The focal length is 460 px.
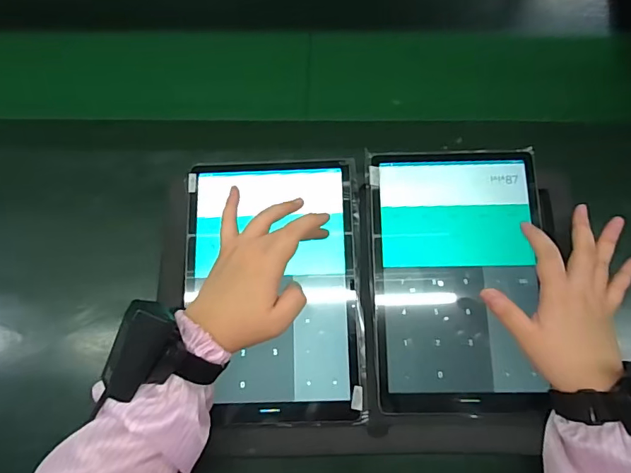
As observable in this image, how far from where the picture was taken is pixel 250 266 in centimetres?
36.6

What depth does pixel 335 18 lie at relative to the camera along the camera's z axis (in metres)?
0.763

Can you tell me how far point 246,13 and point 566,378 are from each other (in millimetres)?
696

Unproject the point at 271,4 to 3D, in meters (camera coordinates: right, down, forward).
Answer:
(-0.072, -0.384, 0.756)

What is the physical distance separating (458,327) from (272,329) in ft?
0.611

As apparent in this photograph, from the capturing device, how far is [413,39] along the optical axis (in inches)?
29.29

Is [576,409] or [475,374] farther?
[475,374]

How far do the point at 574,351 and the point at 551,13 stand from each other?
479mm

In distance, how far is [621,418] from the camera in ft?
1.133

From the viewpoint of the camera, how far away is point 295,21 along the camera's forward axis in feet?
2.525

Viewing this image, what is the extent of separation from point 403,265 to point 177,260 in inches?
8.87

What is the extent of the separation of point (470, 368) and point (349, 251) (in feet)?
0.516

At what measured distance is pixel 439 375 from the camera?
42.6 cm

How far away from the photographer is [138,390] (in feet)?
1.117

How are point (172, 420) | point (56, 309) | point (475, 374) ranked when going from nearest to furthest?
1. point (172, 420)
2. point (475, 374)
3. point (56, 309)

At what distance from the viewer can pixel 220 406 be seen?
435 mm

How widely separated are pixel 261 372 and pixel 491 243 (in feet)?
0.838

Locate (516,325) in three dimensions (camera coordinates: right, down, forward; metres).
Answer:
(0.171, 0.076, 0.390)

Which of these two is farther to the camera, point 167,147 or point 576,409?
point 167,147

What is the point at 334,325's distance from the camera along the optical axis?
436mm

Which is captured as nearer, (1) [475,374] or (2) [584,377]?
(2) [584,377]

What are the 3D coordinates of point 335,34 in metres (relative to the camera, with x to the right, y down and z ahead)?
(0.034, -0.343, 0.775)

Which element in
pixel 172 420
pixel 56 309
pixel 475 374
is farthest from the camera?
pixel 56 309
